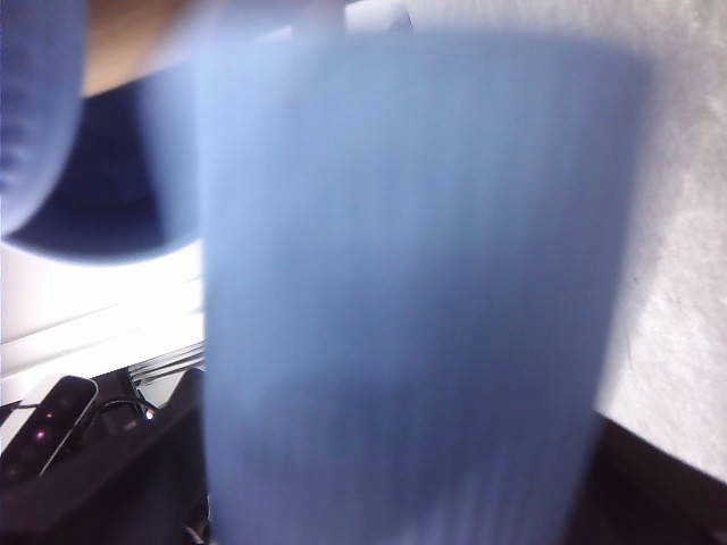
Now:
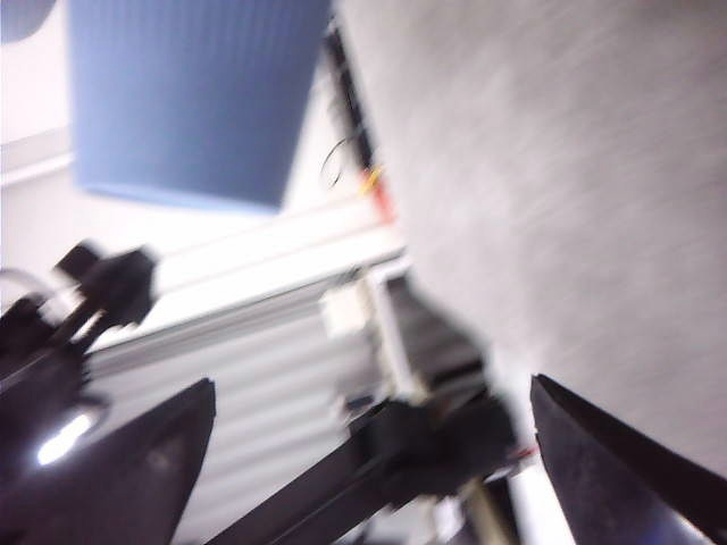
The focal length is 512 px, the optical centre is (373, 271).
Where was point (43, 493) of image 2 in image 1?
on the gripper
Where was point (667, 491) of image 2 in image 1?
on the gripper
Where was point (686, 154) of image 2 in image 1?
out of view
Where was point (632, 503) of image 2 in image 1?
on the gripper
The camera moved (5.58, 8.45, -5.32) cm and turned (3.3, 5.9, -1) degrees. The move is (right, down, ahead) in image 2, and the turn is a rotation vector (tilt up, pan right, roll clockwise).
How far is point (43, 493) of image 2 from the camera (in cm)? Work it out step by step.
Match in image 1: it moves with the camera, so can't triangulate
Depth ≈ 7.5 cm
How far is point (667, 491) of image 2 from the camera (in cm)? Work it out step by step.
Match in image 1: it moves with the camera, so can't triangulate
Depth ≈ 7.6 cm
